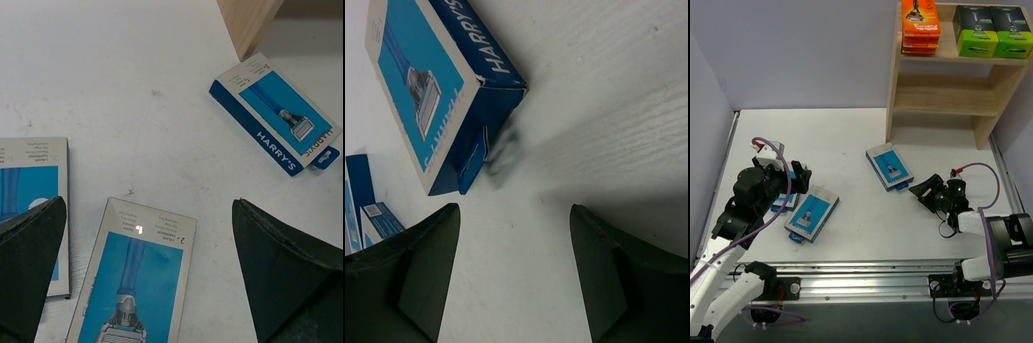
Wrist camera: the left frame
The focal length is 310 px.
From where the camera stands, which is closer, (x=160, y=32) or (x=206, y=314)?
(x=206, y=314)

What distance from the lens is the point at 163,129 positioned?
46.4 cm

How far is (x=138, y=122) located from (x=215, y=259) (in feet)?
0.723

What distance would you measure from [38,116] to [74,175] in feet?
0.343

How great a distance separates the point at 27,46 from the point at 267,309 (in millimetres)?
507

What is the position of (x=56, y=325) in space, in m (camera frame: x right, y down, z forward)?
(-0.125, 0.167, 0.334)

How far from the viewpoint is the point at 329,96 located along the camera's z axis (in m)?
0.565

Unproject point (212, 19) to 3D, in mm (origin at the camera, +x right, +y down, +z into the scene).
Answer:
(77, -286, 583)

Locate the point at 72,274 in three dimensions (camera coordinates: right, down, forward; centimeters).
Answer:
(-11.5, 11.9, 35.9)

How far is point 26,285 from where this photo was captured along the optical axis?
0.107m

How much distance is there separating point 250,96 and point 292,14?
0.948 ft

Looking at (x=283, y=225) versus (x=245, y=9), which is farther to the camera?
(x=245, y=9)

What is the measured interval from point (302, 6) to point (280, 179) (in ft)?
1.388

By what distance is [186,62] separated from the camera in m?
0.527

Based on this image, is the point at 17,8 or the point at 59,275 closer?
the point at 59,275

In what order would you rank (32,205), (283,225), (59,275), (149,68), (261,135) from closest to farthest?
(283,225), (59,275), (32,205), (261,135), (149,68)

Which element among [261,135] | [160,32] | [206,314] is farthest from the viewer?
[160,32]

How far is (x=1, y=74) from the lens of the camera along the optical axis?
0.443m

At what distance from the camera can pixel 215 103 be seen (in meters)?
0.504

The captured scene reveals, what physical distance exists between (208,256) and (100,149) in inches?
7.97

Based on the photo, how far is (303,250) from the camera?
0.086 meters

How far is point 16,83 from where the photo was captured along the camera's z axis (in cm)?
44.2

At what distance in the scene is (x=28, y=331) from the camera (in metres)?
0.109
